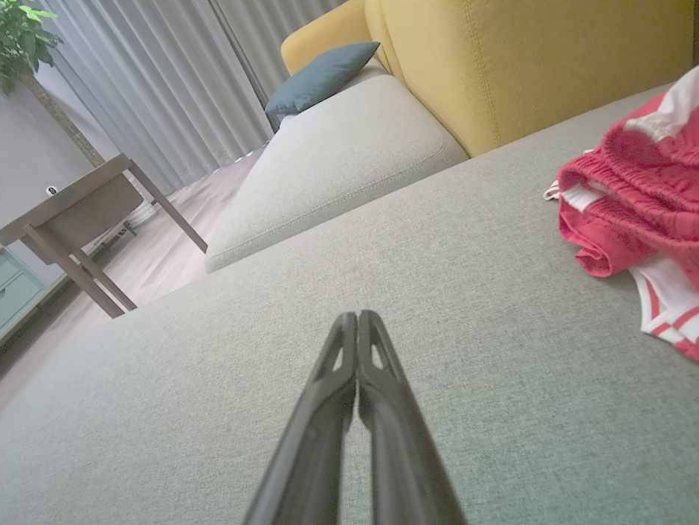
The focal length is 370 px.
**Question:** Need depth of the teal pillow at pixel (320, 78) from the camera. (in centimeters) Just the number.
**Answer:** 163.7

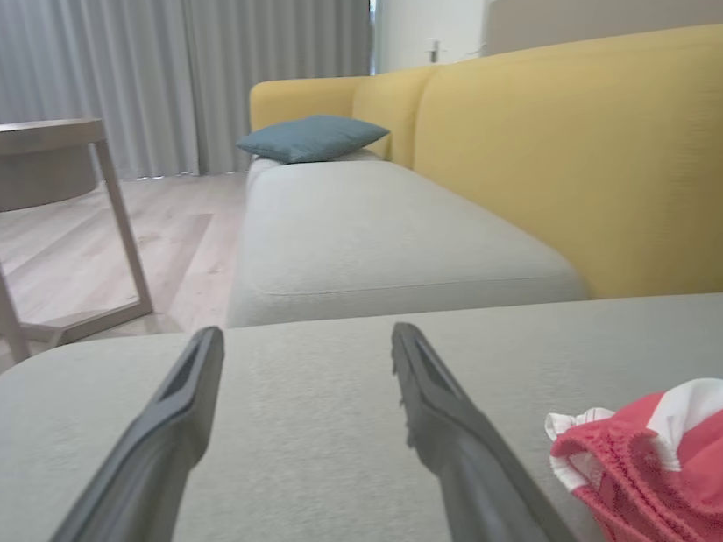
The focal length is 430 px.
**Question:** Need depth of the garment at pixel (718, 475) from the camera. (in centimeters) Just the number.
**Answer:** 21.5

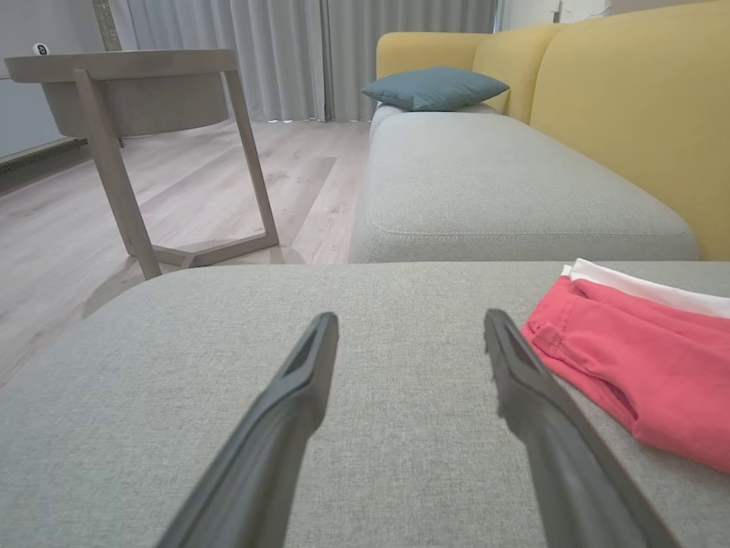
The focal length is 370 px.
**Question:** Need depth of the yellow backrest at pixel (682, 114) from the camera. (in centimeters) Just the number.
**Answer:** 61.2

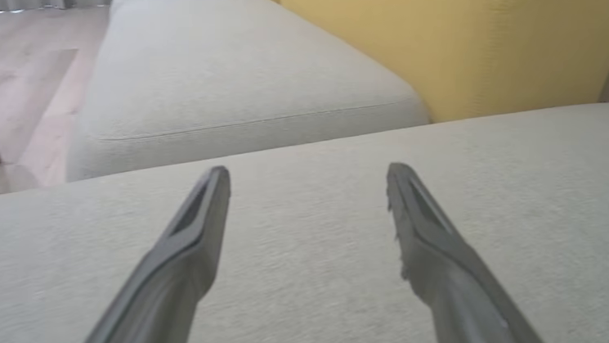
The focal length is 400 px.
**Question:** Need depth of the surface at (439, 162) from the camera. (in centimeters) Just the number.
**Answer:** 37.6

